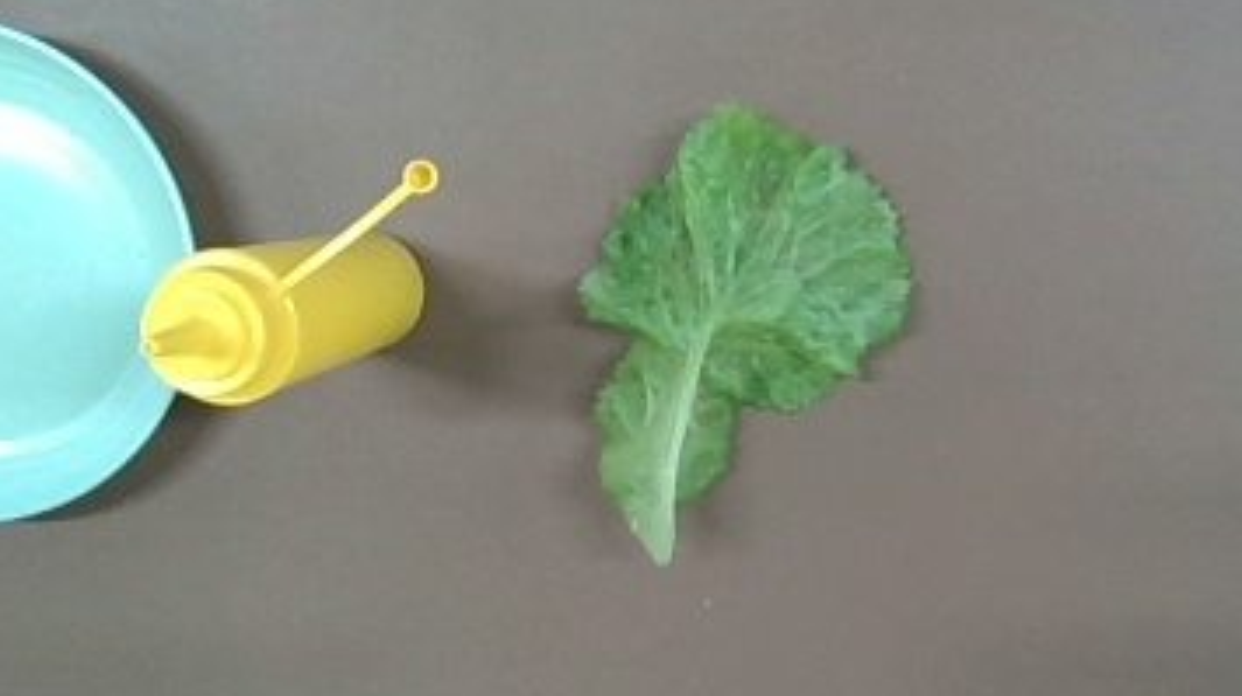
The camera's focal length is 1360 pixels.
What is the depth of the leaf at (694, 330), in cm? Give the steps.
Physical size ~ 14.1 cm
Opposite edges: (601, 424), (856, 169)
Apparent size = sqrt((856 - 601)**2 + (424 - 169)**2) = 361 px
Distance = focal length * physical size / apparent size = 1360 * 14.1 / 361 = 53.1 cm
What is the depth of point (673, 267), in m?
0.529
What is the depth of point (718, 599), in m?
0.559
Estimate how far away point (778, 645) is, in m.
0.561
